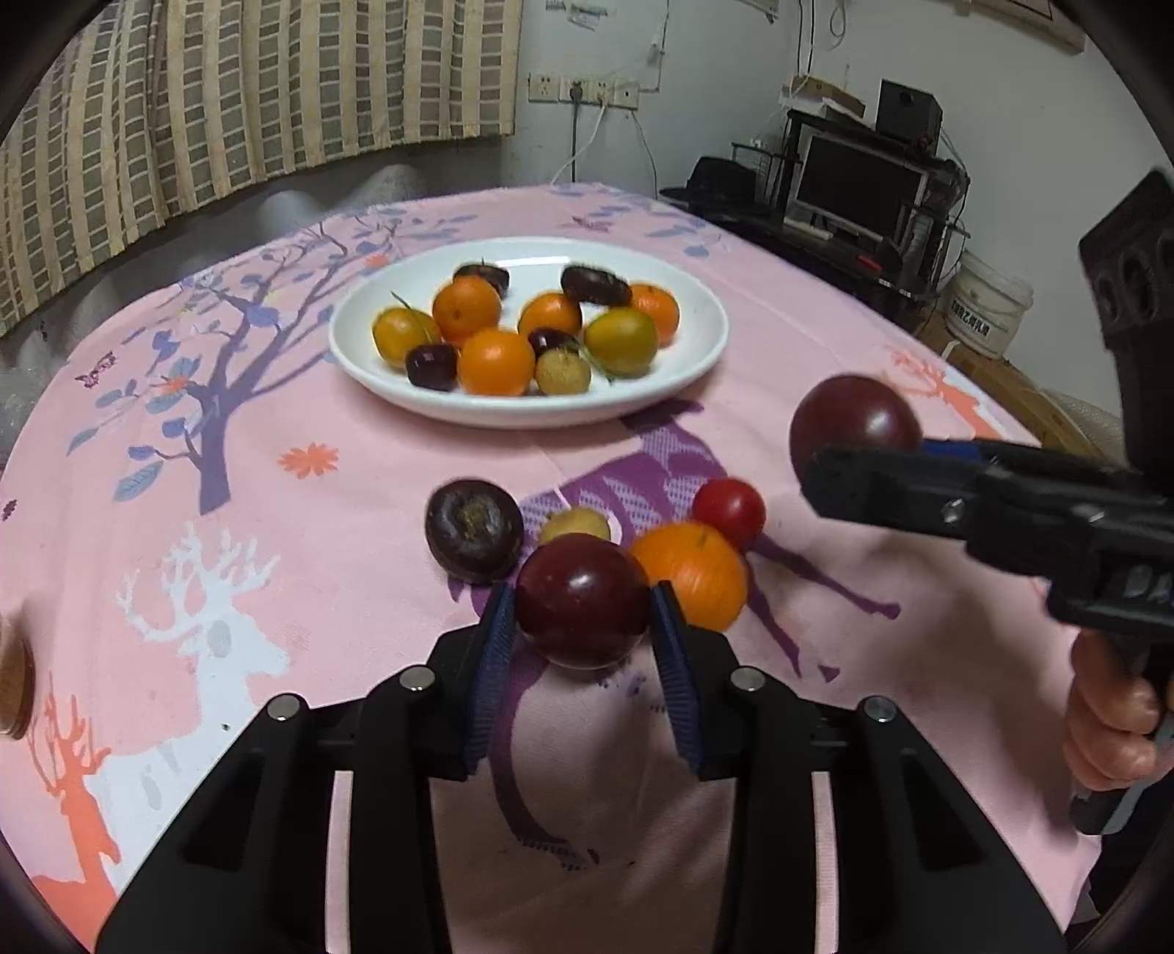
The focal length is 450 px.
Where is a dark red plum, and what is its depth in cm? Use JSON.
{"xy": [582, 599], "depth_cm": 11.2}
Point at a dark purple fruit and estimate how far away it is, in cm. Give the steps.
Position in the image: (474, 529)
Edges: (474, 478), (474, 584)
Size in pixels = 584 - 478 = 106 px
Real size ≈ 3.9 cm
Depth = focal length × real size / size in pixels = 450 × 3.9 / 106 = 16.6 cm
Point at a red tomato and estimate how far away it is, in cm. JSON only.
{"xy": [728, 509], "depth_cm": 16.7}
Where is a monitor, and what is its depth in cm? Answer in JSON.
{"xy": [859, 188], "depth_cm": 97.9}
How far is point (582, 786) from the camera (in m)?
0.116
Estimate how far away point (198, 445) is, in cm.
20.1
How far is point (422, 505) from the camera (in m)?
0.186
